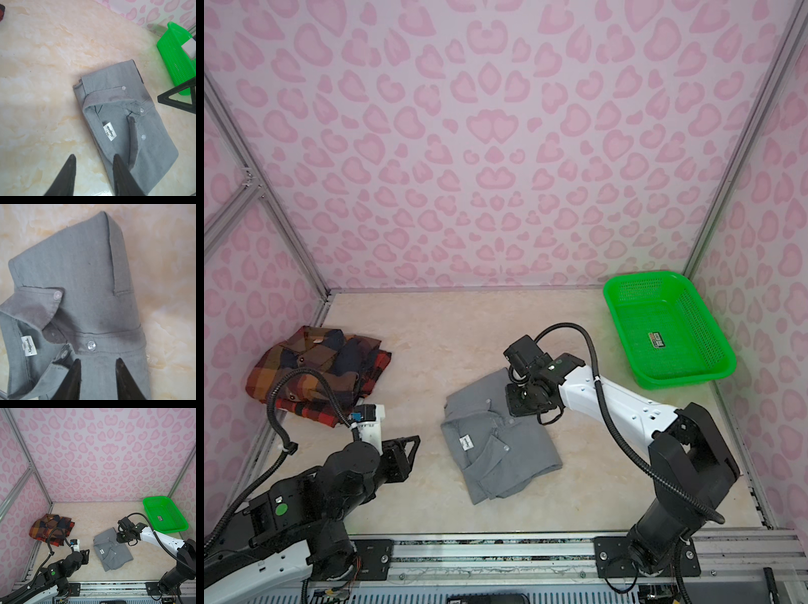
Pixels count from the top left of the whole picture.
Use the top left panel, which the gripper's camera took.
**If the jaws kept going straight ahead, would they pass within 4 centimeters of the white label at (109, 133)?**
nope

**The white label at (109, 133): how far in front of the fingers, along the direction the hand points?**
Roughly 4.9 inches ahead of the tips.

